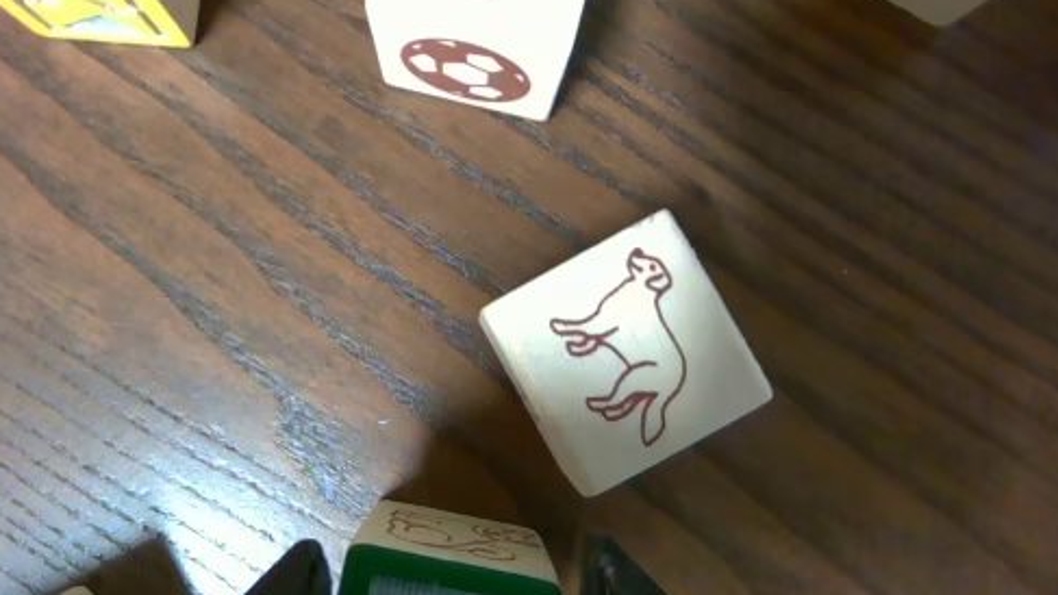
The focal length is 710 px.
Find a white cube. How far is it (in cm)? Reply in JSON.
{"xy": [633, 368], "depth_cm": 9.6}
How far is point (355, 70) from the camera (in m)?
0.13
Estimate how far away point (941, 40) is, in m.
0.13
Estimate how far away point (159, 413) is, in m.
0.13
